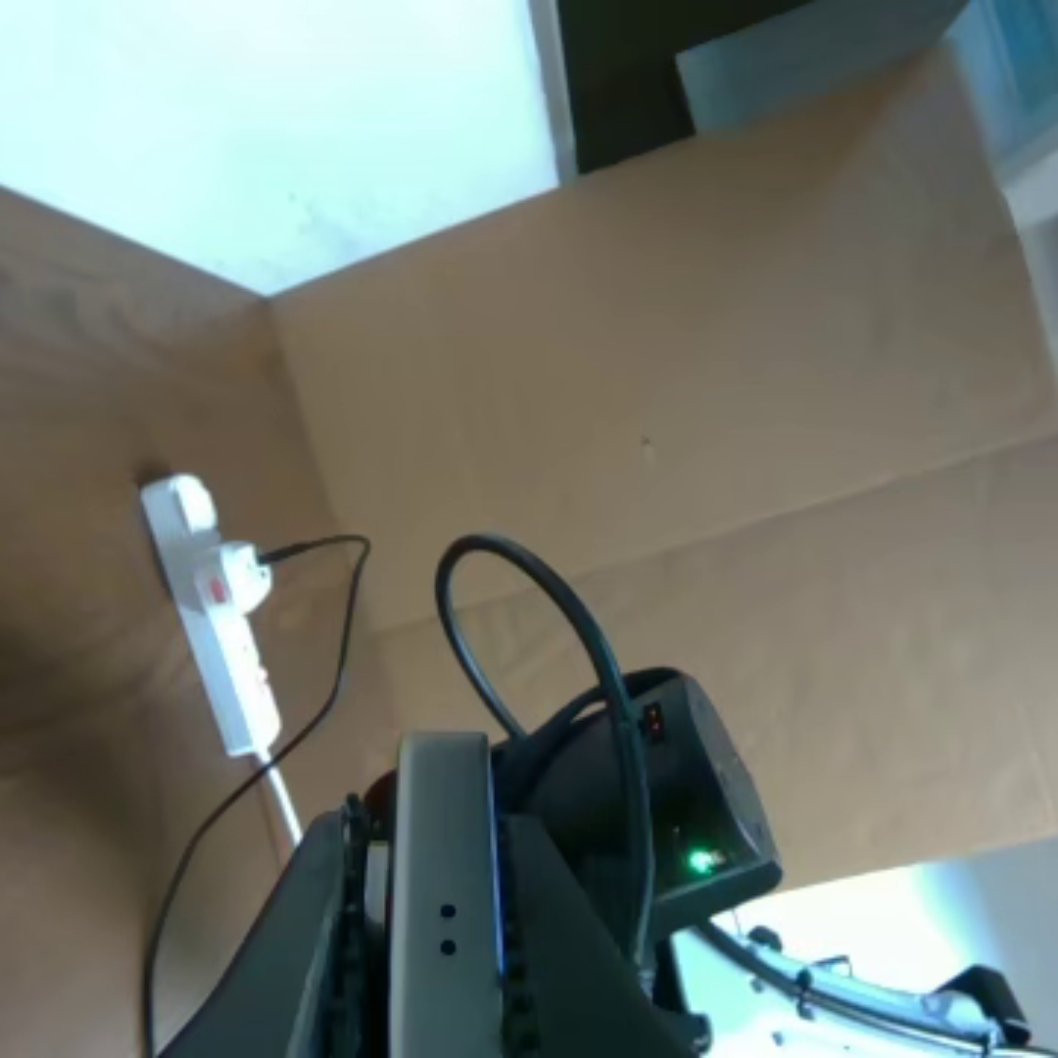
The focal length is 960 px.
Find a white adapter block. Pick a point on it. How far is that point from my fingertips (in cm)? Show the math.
Where the fingertips would meet: pixel (450, 868), depth ≈ 9.5 cm
White adapter block: pixel (213, 571), depth ≈ 67.8 cm
Forward = object depth − fingertip depth = 67.8 − 9.5 = 58.3 cm
Right of the fingertips ≈ -17.4 cm
Down from the fingertips ≈ -0.5 cm
Distance = √(forward² + right² + down²) = √(58.3² + (-17.4)² + (-0.5)²) = 60.8 cm
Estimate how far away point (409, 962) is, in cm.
7.5
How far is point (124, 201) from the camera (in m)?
0.725
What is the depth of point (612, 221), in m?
1.047
